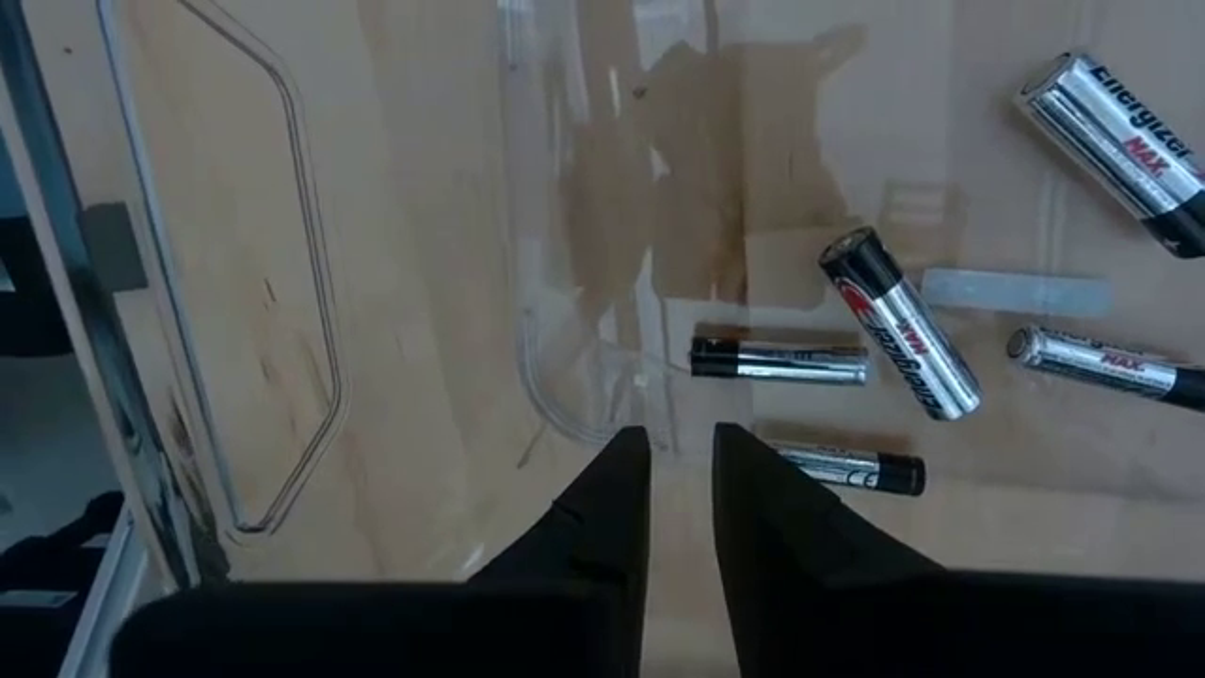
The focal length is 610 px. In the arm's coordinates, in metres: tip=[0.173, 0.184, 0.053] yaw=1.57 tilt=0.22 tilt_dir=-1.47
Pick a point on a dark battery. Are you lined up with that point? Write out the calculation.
Dark battery: pixel (725, 358)
Spot straight below the gripper: (694, 345)
Offset right in the image ≈ 0.008 m
Offset up in the image ≈ -0.002 m
Image right, in the arm's axes = (cos(yaw), sin(yaw)) = (cos(1.57), sin(1.57)) = (0.001, 1.000)
Image up, in the arm's axes = (-sin(yaw), cos(yaw)) = (-1.000, 0.001)
Move = offset right × image right + offset up × image up = 0.008 × (0.001, 1.000) + (-0.002) × (-1.000, 0.001) = (0.002, 0.008) m
New position = tip + move = (0.173, 0.184) + (0.002, 0.008) = (0.175, 0.192) m
Distance to move = √(0.002² + 0.008²) = 0.008 m
Lined up (within 0.02 m)? 0.008 < 0.02, so yes
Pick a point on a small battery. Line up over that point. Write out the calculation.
Small battery: pixel (1077, 102)
Spot straight below the gripper: (694, 345)
Offset right in the image ≈ 0.070 m
Offset up in the image ≈ 0.057 m
Image right, in the arm's axes = (cos(yaw), sin(yaw)) = (cos(1.57), sin(1.57)) = (0.001, 1.000)
Image up, in the arm's axes = (-sin(yaw), cos(yaw)) = (-1.000, 0.001)
Move = offset right × image right + offset up × image up = 0.070 × (0.001, 1.000) + 0.057 × (-1.000, 0.001) = (-0.057, 0.070) m
New position = tip + move = (0.173, 0.184) + (-0.057, 0.070) = (0.116, 0.254) m
Distance to move = √((-0.057)² + 0.070²) = 0.090 m
Lined up before moving (within 0.02 m)? 0.090 ≥ 0.02, so no
